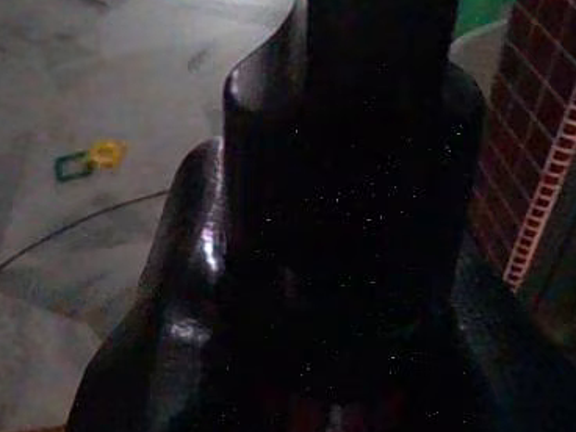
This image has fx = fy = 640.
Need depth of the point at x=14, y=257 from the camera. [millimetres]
1088 millimetres

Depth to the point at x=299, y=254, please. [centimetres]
6.0 centimetres

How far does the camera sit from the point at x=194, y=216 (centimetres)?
7.4 centimetres

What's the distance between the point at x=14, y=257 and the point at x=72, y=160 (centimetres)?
24.5 centimetres

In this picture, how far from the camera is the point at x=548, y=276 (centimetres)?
88.4 centimetres

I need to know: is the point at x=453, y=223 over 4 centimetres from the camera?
yes

